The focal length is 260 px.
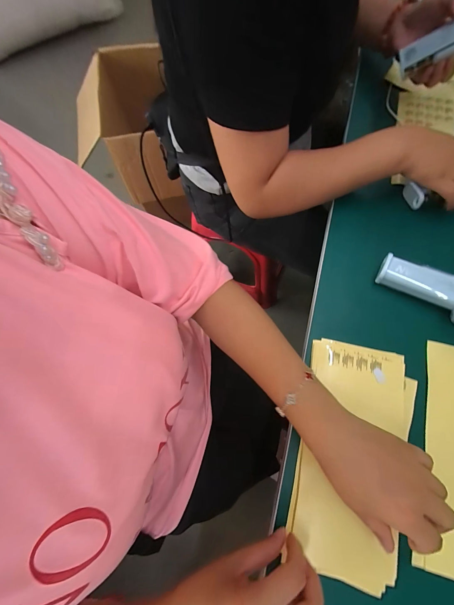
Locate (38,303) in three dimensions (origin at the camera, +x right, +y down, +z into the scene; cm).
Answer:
(-11.2, 0.1, 17.5)

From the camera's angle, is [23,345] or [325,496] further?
[325,496]

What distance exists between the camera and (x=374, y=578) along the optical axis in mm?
224

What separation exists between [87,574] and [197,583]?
8.4 centimetres

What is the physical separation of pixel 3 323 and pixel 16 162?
0.097 meters

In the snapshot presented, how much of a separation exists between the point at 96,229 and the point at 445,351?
1.312 feet

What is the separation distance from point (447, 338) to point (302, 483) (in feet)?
0.834

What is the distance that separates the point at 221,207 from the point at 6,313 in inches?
19.57

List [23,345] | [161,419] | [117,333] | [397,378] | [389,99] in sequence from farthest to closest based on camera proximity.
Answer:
[389,99]
[397,378]
[161,419]
[117,333]
[23,345]

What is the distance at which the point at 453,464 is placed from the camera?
248 mm

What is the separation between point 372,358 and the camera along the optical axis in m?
0.293

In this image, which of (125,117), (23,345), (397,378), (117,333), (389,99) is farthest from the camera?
(125,117)

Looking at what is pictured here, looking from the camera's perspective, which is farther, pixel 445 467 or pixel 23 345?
pixel 445 467

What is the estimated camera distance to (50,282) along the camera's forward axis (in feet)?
0.587

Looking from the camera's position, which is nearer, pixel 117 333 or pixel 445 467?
pixel 117 333

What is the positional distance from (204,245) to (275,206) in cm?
15.0

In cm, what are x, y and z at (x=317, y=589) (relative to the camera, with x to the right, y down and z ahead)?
(7.8, 23.8, 19.5)

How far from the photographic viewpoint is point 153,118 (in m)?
0.629

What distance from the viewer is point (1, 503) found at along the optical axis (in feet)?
0.544

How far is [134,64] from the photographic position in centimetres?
105.9

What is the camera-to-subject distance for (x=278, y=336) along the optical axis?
10.66 inches

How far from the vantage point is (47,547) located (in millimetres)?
176

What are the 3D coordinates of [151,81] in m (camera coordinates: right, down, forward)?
(-0.268, -0.853, 1.068)
